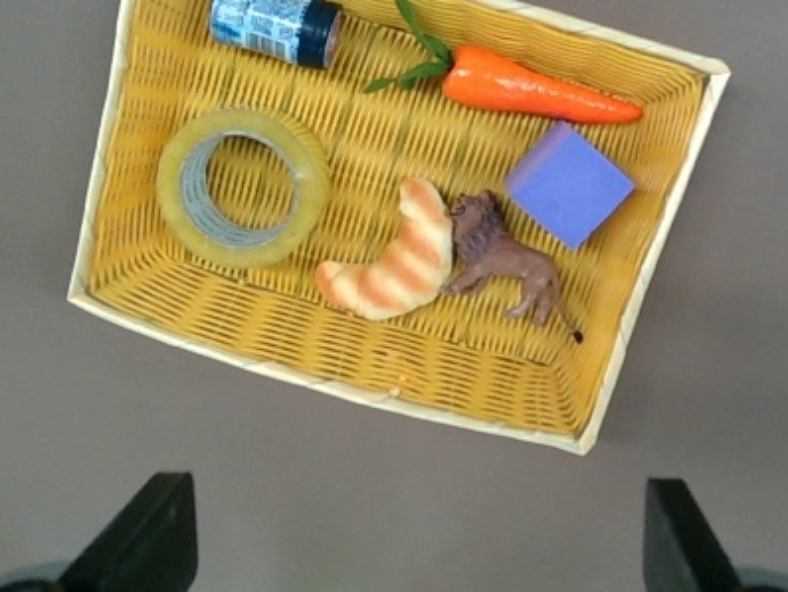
<question>From what you can see on screen, is the tape up or down from the yellow basket at (458,363)?</question>
<answer>up</answer>
<question>So in this frame, is the gripper off to the left or the right of the tape?</question>
<answer>right</answer>
<question>From the camera's view, compared with the tape, is the yellow basket at (458,363) right or left?</question>
<answer>right</answer>
